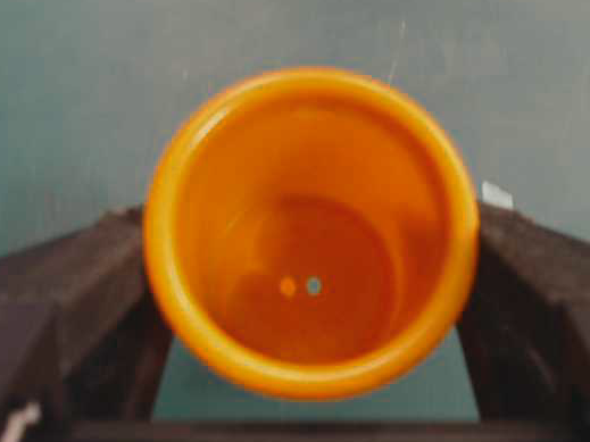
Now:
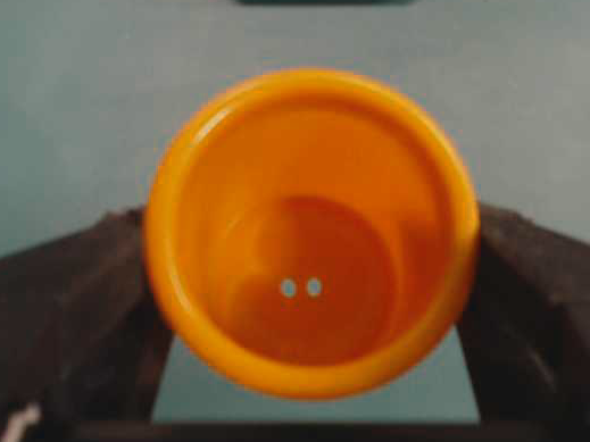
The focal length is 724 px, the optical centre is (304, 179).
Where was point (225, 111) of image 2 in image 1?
moved
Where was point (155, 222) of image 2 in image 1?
moved
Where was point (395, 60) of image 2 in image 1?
out of view
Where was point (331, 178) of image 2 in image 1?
moved
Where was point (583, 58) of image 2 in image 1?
out of view
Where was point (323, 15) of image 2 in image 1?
out of view
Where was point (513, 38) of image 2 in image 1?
out of view
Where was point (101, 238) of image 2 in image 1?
on the gripper
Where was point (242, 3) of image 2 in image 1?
out of view
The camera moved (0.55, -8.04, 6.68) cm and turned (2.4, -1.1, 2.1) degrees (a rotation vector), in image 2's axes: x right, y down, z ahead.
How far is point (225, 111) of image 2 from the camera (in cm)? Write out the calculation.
In image 1: it moved, so can't triangulate
Depth ≈ 12.9 cm
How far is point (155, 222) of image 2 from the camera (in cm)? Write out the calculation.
In image 1: it moved, so can't triangulate
Depth ≈ 11.7 cm
